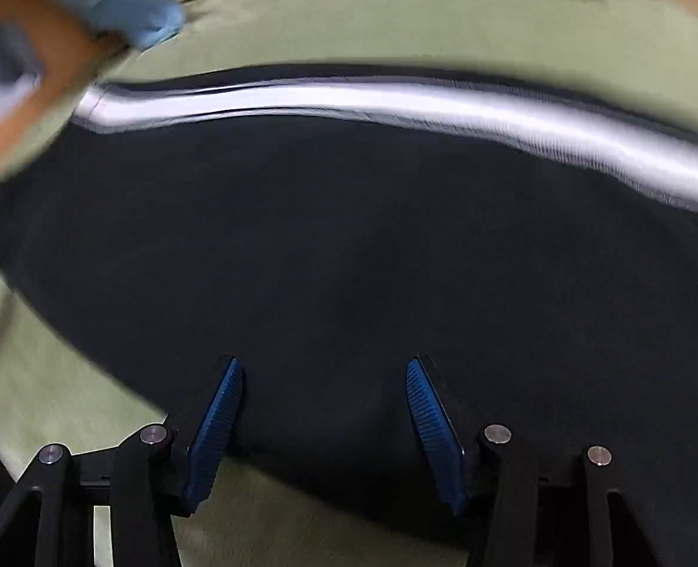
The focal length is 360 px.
Input: What's the distance to the point at (x=388, y=101) from the camera position?
Output: 18.7 centimetres
Input: Give me the range from the camera to the point at (x=185, y=454).
Output: 6.9 centimetres
Input: Judging from the image, how far is the point at (x=185, y=454) from the point at (x=457, y=47)?
Output: 31.9 centimetres
Input: farther from camera: the point at (x=42, y=143) than the point at (x=558, y=237)?
Output: Yes
Input: Guess how far the point at (x=457, y=47) is from the lens.
Output: 24.6 centimetres
Input: Range to the point at (x=320, y=337)?
Output: 12.7 centimetres
Input: Find the distance between the point at (x=323, y=541) and the camera.
Output: 9.2 centimetres
